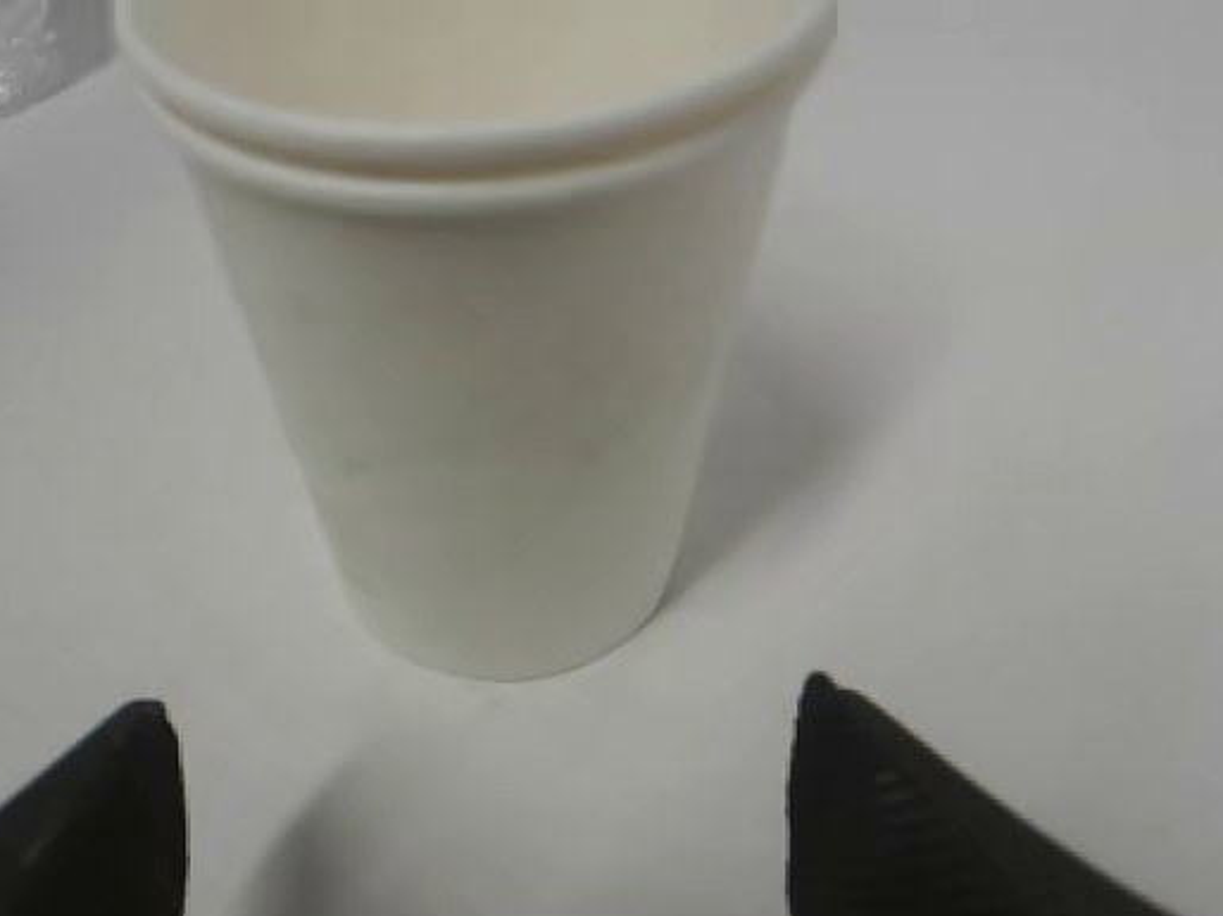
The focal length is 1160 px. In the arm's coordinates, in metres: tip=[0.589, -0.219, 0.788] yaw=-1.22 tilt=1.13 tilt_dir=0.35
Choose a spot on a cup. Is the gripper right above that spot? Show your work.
Cup: at (500, 453)
Where the gripper would land: (488, 884)
Gap right in the picture ≈ 0.001 m
Gap up in the picture ≈ 0.029 m
Picture right, in the arm's axes = (cos(yaw), sin(yaw)) = (cos(-1.22), sin(-1.22)) = (0.344, -0.939)
Picture up, in the arm's axes = (-sin(yaw), cos(yaw)) = (0.939, 0.344)
Move = gap right × picture right + gap up × picture up = 0.001 × (0.344, -0.939) + 0.029 × (0.939, 0.344) = (0.028, 0.009) m
Target = tip + move = (0.589, -0.219) + (0.028, 0.009) = (0.617, -0.210) m
Distance to move = √(0.028² + 0.009²) = 0.029 m
Lined up (within 0.02 m)? 0.029 ≥ 0.02, so no
